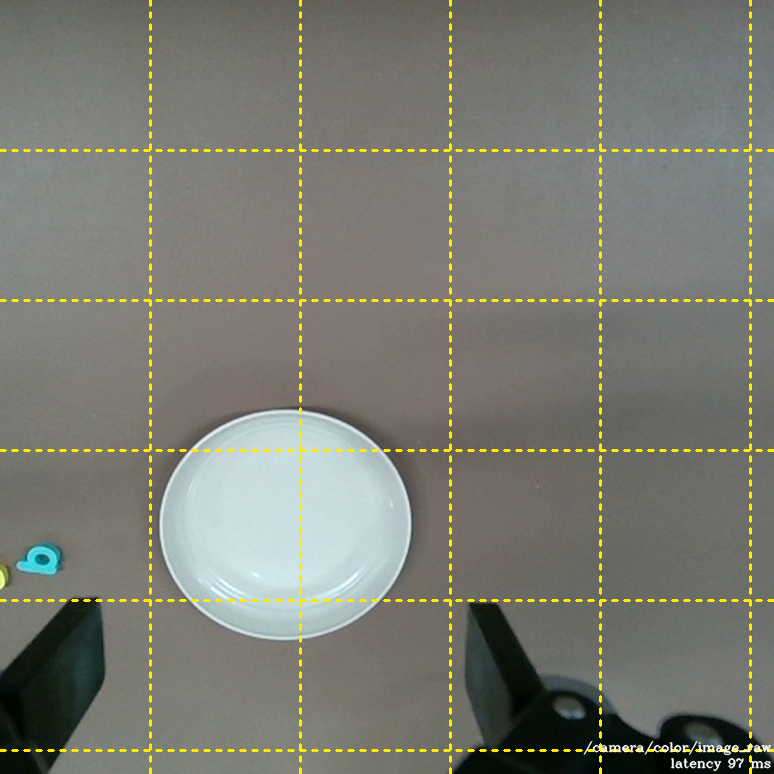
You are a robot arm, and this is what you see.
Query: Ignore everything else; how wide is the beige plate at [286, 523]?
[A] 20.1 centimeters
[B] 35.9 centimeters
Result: A
